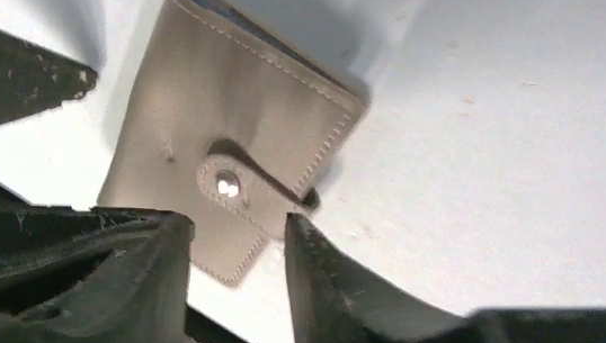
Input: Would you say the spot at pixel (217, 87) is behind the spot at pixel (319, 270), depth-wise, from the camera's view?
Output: Yep
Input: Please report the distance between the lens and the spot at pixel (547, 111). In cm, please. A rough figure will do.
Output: About 15 cm from the camera.
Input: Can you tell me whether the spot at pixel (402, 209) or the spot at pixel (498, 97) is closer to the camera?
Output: Looks like the spot at pixel (498, 97).
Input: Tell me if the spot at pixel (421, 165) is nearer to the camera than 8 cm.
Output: Nope
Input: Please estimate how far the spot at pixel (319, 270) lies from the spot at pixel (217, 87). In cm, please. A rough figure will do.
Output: Best guess: 9 cm.
